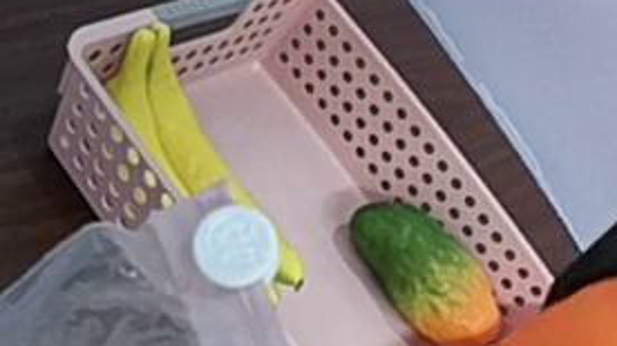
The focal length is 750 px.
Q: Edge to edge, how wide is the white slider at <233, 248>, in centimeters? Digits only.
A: 1.6
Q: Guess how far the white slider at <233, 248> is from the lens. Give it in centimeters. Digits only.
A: 13.9
